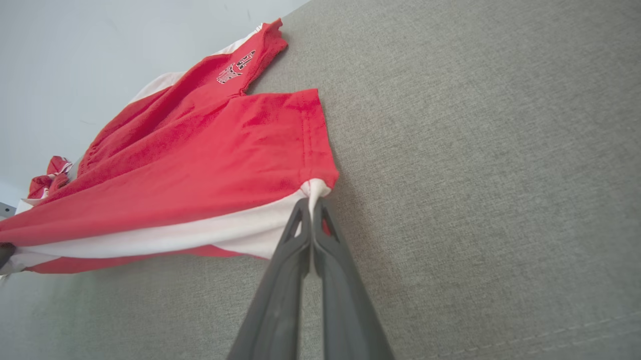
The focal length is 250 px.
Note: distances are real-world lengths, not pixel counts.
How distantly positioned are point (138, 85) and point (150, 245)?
65.6 cm

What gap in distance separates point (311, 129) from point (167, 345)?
0.196 metres

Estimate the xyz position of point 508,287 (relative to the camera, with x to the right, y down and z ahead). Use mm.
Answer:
(86, 41, 110)

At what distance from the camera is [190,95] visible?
0.279 meters

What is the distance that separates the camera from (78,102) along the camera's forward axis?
64.5cm

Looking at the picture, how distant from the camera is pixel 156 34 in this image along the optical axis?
0.536 m

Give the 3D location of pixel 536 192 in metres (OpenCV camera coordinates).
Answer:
(0.106, -0.003, 0.118)

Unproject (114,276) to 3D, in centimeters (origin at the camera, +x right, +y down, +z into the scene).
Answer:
(-20.0, 7.5, 23.3)

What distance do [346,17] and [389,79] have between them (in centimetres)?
13.0

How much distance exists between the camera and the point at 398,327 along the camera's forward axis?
0.403ft

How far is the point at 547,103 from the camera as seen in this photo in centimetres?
12.9

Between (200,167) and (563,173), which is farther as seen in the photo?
(200,167)

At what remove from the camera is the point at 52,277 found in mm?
289

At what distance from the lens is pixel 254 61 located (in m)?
0.258

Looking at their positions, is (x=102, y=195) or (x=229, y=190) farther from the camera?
(x=102, y=195)

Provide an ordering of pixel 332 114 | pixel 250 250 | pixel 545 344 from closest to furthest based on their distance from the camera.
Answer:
pixel 545 344 < pixel 250 250 < pixel 332 114

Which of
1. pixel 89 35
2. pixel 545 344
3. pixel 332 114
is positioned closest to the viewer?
pixel 545 344

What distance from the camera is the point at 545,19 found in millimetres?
151

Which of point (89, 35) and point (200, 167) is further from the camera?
point (89, 35)

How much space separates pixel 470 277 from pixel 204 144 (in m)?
0.218

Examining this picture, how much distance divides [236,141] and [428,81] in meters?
0.149

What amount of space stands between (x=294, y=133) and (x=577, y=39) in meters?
0.188

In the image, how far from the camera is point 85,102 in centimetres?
64.5
